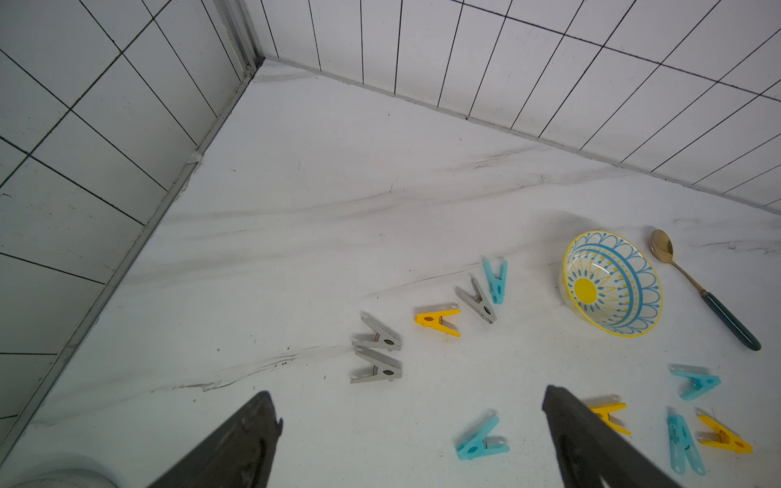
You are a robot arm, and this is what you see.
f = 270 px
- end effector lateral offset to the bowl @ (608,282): Right by 275 mm.
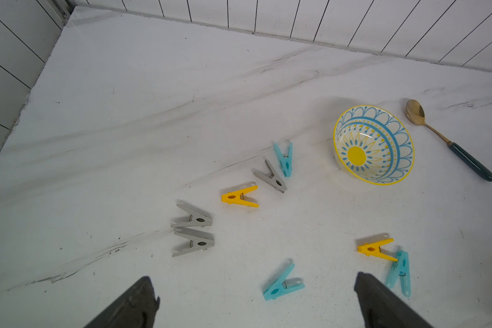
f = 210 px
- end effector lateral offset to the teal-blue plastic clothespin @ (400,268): Right by 212 mm.
